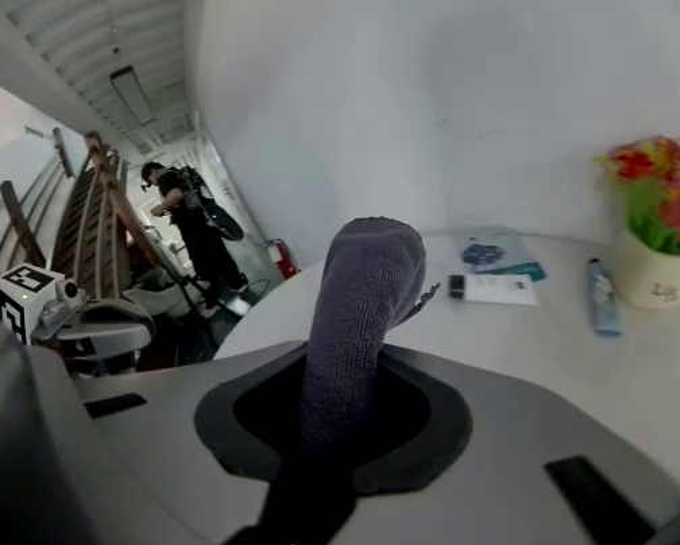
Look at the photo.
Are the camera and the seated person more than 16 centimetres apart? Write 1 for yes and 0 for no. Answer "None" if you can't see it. None
Depth estimate for the dark grey cloth, please. Use a full sentence. Answer "None" if you can't see it. The depth at the dark grey cloth is 8 centimetres.
Find the distance between the point at (451,143) and the camera. Use a full sentence. The point at (451,143) is at a depth of 30 centimetres.
Point to the blue-and-white booklet, then give the depth in cm. Answer "None" if you can't see it. (497,256), 29 centimetres
